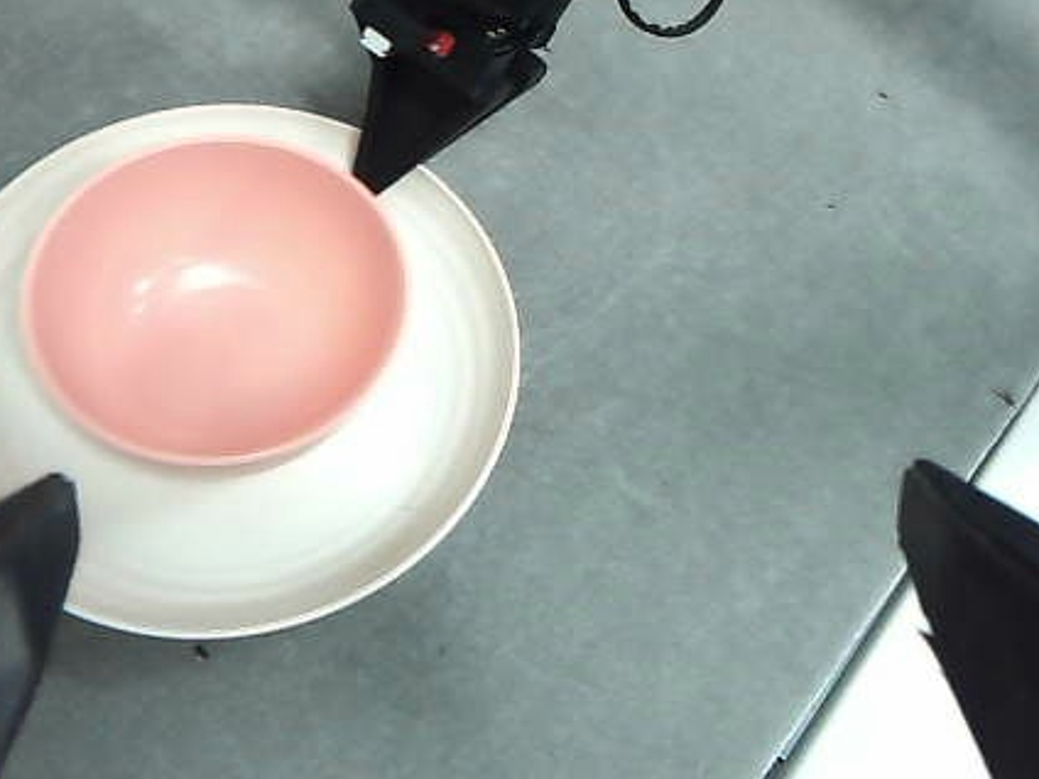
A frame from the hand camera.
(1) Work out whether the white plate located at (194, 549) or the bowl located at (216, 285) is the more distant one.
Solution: the bowl
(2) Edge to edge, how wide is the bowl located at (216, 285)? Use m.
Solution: 0.124 metres
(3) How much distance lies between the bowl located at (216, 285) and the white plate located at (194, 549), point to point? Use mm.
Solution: 100 millimetres
